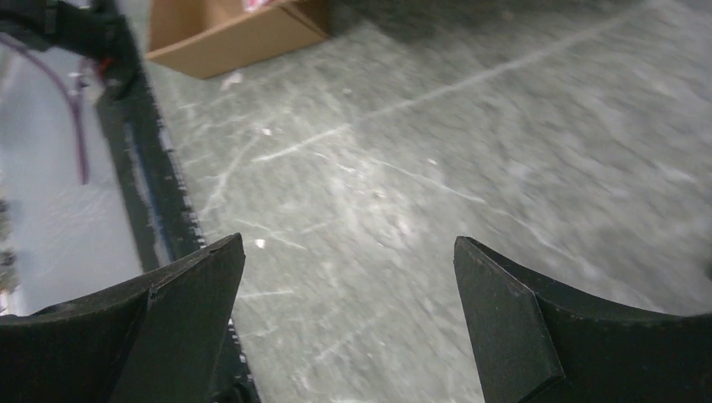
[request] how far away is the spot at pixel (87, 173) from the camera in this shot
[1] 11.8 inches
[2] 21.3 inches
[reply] [2]
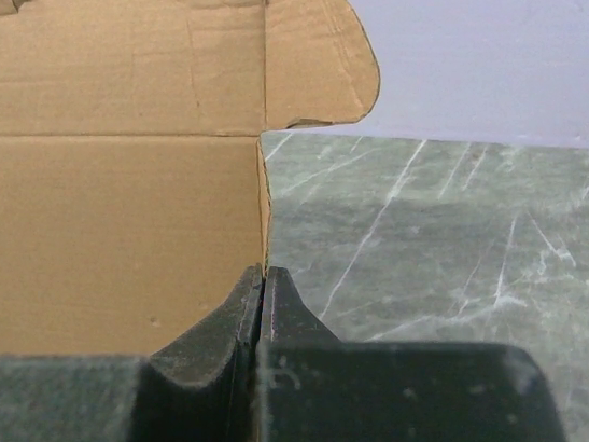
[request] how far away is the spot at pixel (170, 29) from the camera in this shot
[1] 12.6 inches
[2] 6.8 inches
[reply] [2]
